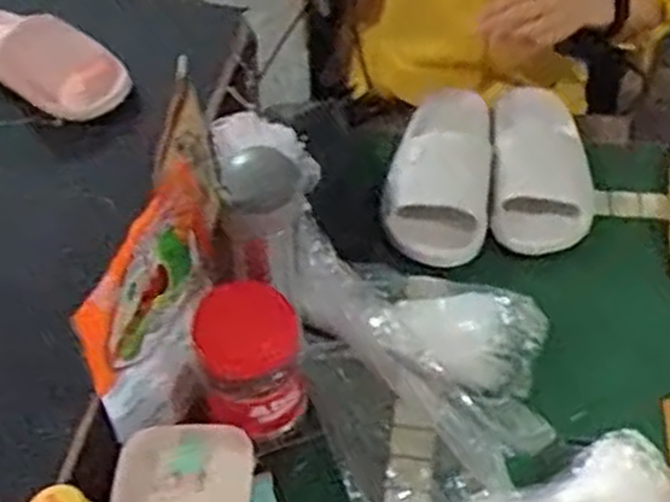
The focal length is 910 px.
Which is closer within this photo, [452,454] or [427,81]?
[452,454]

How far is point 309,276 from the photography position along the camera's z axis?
88.1 centimetres

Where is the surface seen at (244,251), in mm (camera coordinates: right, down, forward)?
(-75, 1, 754)

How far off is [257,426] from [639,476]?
12.32 inches

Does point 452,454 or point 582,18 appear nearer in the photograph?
point 452,454

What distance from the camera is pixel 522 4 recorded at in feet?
3.290

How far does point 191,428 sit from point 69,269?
0.209 meters

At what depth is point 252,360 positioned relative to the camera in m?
0.758

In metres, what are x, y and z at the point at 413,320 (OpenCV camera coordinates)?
(0.072, 0.063, 0.829)

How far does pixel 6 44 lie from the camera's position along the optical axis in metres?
0.999

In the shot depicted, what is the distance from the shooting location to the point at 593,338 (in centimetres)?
89.2

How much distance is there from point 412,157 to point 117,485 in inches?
19.51

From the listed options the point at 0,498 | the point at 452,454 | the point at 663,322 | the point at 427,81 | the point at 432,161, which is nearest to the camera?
the point at 0,498

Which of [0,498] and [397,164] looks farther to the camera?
[397,164]

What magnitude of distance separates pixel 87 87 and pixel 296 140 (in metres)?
0.242

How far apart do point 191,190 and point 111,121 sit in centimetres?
22.0

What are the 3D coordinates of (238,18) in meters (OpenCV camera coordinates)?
(-0.133, -0.320, 1.251)

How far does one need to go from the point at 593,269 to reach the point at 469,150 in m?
0.187

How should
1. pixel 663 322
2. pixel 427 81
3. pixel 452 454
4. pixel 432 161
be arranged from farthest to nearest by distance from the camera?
pixel 427 81
pixel 432 161
pixel 663 322
pixel 452 454

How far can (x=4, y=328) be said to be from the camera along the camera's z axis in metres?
0.781

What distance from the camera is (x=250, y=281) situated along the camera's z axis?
2.504ft

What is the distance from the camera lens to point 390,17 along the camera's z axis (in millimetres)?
1335

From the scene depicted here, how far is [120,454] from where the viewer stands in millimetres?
742
